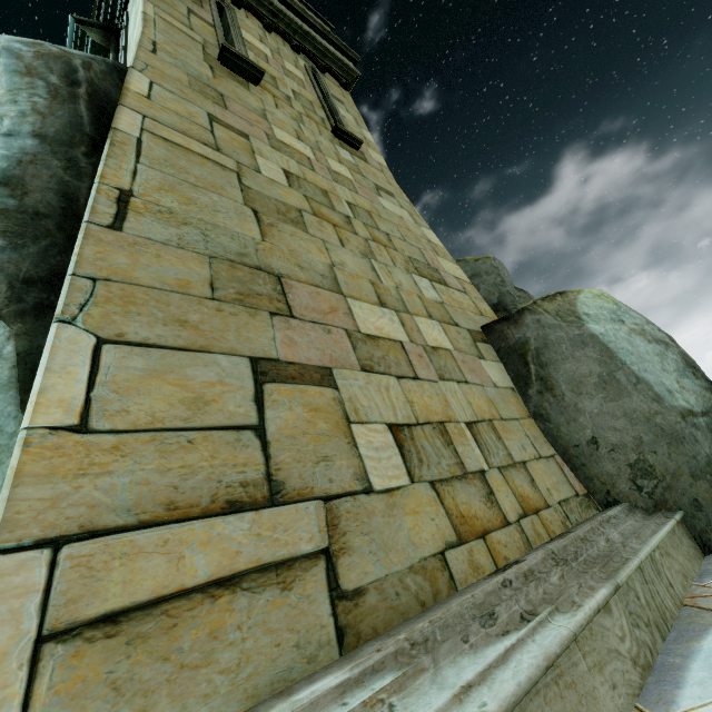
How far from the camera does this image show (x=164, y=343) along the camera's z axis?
4.58 feet

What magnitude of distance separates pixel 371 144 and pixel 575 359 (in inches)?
186

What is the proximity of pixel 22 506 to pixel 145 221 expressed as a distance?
1.36 metres

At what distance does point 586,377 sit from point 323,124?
182 inches

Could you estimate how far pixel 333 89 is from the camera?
6289 millimetres

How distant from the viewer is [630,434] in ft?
10.00

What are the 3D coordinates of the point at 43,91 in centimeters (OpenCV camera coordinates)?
(-178, -150, 203)

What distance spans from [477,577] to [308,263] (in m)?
2.04

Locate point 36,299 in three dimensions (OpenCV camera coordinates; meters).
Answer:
(-1.31, -0.23, 1.45)

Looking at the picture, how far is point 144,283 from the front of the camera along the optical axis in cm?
152

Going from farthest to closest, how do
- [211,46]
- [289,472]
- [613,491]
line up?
[211,46]
[613,491]
[289,472]

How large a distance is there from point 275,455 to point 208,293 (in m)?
0.86

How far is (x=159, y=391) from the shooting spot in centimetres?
127

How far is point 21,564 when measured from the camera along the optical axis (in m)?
0.82

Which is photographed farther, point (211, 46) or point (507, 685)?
point (211, 46)

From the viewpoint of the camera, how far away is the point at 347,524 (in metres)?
1.38

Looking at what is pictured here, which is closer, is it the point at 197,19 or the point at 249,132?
the point at 249,132

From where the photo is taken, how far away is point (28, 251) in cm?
153

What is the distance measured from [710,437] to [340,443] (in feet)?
11.9

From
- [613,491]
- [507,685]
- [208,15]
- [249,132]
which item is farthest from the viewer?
[208,15]

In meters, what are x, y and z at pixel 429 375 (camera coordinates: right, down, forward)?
(0.51, 0.14, 2.47)

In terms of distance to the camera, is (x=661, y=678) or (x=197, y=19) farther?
(x=197, y=19)

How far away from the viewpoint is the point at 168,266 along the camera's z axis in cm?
166
